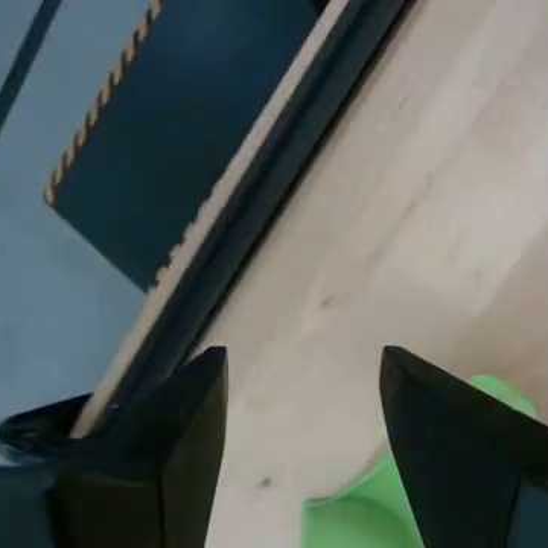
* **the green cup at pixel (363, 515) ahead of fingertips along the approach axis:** 6.4 cm
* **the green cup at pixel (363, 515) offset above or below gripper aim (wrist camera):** 10.9 cm down
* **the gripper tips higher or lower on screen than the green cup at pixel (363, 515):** Higher
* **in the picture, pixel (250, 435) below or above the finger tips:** Below
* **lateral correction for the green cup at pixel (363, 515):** Right
